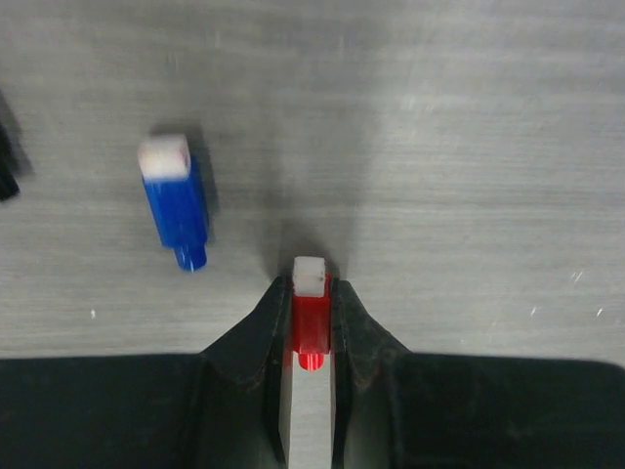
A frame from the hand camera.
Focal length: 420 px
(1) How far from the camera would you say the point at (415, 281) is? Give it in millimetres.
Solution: 158 mm
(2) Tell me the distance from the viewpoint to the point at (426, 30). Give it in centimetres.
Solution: 10.4 cm
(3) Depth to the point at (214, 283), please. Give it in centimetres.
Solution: 14.6 cm
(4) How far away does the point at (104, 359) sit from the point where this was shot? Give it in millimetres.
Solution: 34 mm
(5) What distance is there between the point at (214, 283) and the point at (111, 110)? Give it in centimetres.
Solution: 6.5 cm
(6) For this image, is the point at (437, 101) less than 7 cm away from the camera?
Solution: no
